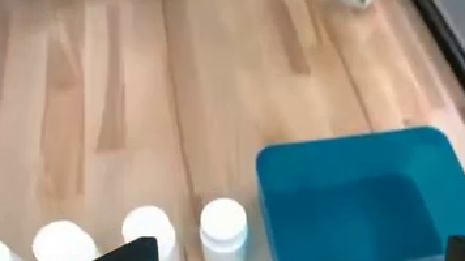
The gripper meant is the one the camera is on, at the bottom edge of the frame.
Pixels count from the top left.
To line up with the round cap at <221, 215>, the gripper must shift left.
The axial distance from the jaws to the round cap at <221, 215> is 214 millimeters.
